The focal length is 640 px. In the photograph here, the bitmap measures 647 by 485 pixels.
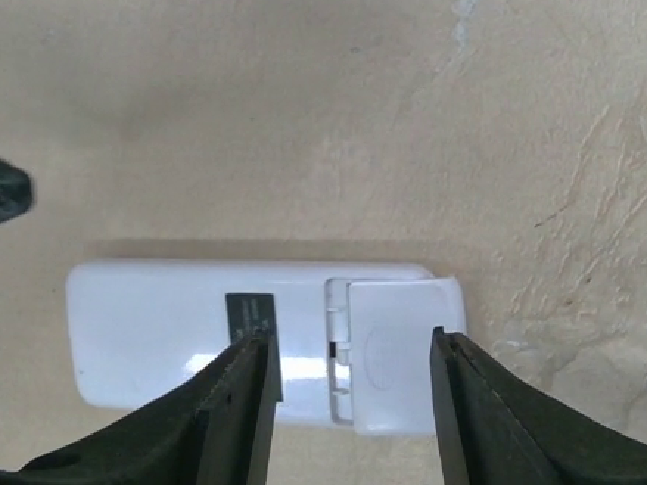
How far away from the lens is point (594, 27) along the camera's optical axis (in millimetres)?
179

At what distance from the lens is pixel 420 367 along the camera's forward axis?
19.5 centimetres

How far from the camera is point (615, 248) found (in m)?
0.187

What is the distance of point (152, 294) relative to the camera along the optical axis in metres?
0.220

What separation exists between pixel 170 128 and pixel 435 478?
152 mm

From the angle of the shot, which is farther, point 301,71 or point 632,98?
point 301,71

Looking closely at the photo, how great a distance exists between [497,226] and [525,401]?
109 millimetres

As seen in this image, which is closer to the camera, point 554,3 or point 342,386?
point 554,3

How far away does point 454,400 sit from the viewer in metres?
0.127

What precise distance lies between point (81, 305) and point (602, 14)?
0.636 ft

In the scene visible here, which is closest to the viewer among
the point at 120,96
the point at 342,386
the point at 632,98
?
the point at 632,98

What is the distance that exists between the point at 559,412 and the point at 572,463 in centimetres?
2.4

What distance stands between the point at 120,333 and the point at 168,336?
19 mm

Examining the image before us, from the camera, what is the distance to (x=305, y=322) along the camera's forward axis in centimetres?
20.4

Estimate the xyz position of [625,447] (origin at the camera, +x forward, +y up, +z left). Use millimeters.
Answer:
(76, -25, -37)

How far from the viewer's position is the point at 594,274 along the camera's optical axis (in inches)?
7.50

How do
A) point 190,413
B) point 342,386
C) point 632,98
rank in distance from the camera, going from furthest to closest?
point 342,386, point 632,98, point 190,413

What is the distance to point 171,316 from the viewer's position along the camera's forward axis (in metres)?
0.219

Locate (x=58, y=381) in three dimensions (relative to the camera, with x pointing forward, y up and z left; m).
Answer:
(0.263, -0.055, 0.106)

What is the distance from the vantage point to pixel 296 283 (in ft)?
0.665

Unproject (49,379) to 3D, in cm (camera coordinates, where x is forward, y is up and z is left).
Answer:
(26.4, -5.5, 11.0)

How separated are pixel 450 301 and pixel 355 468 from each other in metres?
0.077

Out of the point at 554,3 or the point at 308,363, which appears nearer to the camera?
the point at 554,3
